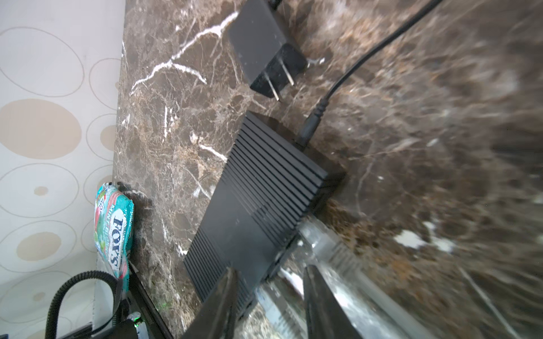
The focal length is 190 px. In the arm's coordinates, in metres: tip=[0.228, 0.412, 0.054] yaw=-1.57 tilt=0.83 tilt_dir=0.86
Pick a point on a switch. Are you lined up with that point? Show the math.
Switch: at (258, 205)
Spot straight below the gripper: (307, 251)
Error right in the image ≈ -0.019 m
Error up in the image ≈ 0.030 m
Image right, in the arm's axes = (cos(yaw), sin(yaw)) = (cos(-1.57), sin(-1.57)) = (0.001, -1.000)
Image up, in the arm's axes = (-sin(yaw), cos(yaw)) = (1.000, 0.001)
Move = error right × image right + error up × image up = -0.019 × (0.001, -1.000) + 0.030 × (1.000, 0.001) = (0.030, 0.019) m
New position = tip + move = (0.228, 0.412) + (0.030, 0.019) = (0.258, 0.431) m
Distance to move = √(0.030² + 0.019²) = 0.036 m
Lined up (within 0.02 m)? 0.036 ≥ 0.02, so no
